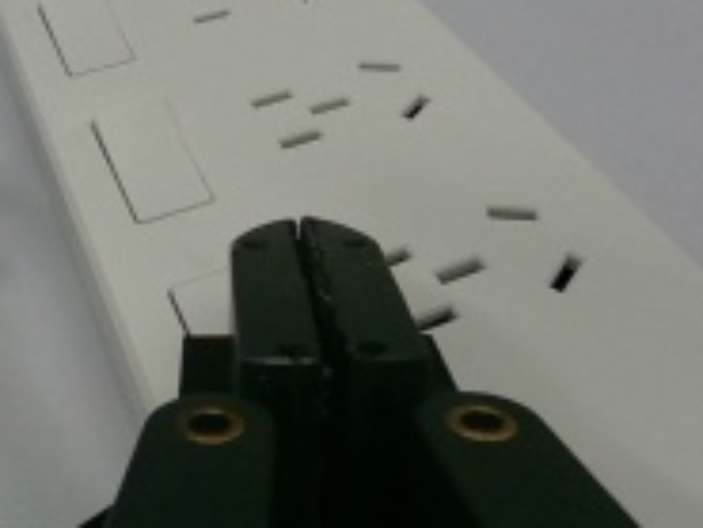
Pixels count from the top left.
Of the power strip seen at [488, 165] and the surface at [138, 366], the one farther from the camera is the power strip seen at [488, 165].
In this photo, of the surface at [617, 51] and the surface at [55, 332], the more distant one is the surface at [617, 51].
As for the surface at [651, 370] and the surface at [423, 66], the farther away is the surface at [423, 66].
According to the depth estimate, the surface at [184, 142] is 14.5 centimeters from the camera.
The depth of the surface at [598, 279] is 13.0 centimeters.
